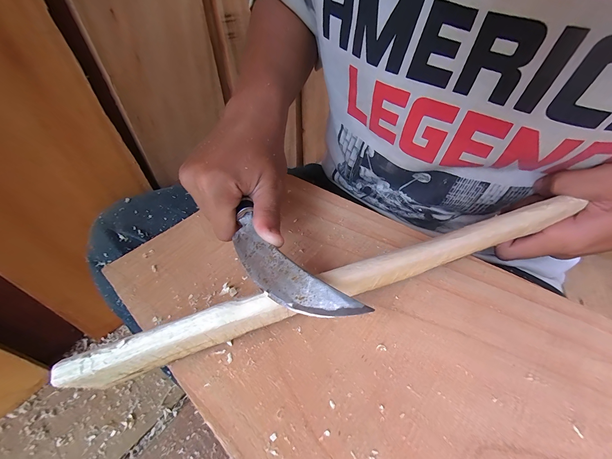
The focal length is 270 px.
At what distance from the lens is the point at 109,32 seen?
25.6 centimetres

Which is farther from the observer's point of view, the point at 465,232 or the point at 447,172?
the point at 447,172

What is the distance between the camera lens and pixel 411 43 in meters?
0.190

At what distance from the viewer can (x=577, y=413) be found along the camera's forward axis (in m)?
0.138

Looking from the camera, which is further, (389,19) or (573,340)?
(389,19)

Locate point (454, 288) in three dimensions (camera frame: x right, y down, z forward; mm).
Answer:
(108, 43, 194)

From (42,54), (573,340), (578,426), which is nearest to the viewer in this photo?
(578,426)

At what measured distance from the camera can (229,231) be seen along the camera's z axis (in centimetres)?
19.5

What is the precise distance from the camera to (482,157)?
205 millimetres

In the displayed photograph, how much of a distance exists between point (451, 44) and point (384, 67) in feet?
0.149

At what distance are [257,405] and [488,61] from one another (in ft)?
0.836

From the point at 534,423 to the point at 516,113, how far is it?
0.605 ft

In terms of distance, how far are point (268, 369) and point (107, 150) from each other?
0.929 feet

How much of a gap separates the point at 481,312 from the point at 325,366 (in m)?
0.112

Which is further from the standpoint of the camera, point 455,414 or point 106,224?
point 106,224

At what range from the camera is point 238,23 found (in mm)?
350

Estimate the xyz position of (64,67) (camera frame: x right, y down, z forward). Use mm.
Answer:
(-211, -142, 233)

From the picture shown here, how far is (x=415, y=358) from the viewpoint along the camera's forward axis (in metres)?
0.162

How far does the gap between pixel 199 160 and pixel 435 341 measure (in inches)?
7.81

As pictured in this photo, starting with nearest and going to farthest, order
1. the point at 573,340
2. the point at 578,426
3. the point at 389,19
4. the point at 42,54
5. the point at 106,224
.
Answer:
the point at 578,426 → the point at 573,340 → the point at 389,19 → the point at 42,54 → the point at 106,224

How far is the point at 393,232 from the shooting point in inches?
9.34

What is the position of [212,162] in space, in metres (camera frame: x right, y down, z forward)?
(-0.065, -0.047, 0.185)

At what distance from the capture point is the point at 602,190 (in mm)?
184
